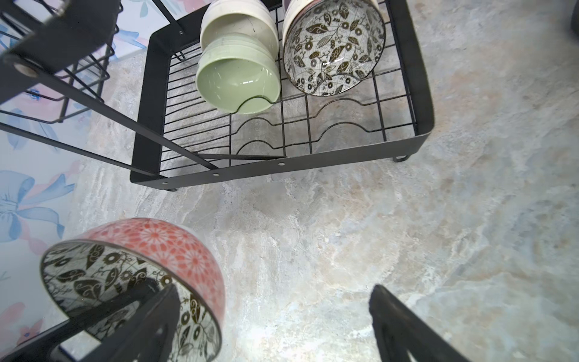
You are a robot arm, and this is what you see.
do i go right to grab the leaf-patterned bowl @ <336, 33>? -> Yes.
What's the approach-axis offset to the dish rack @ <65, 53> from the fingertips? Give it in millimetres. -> ~60 millimetres.
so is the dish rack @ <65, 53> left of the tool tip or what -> Yes.
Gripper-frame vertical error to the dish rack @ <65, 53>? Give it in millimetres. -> Up 97 millimetres.
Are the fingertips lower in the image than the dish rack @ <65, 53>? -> Yes.
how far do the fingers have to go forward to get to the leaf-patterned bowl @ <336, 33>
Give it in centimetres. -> ~25.9 centimetres.
